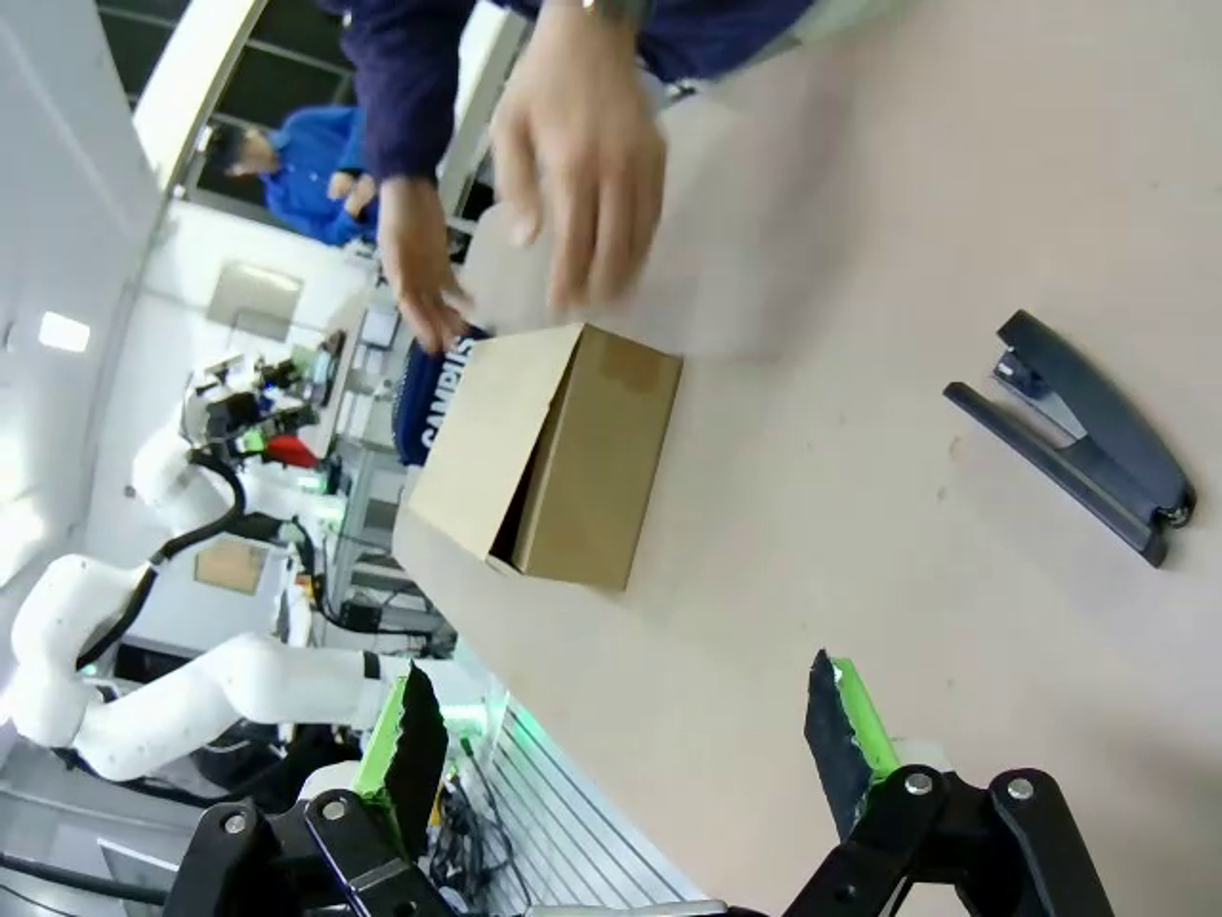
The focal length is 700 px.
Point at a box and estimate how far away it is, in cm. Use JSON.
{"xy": [537, 478], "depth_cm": 48.4}
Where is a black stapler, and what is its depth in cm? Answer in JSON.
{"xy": [1117, 469], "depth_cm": 21.2}
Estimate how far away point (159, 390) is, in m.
5.112
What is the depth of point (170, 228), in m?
4.969
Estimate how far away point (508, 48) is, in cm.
174.1
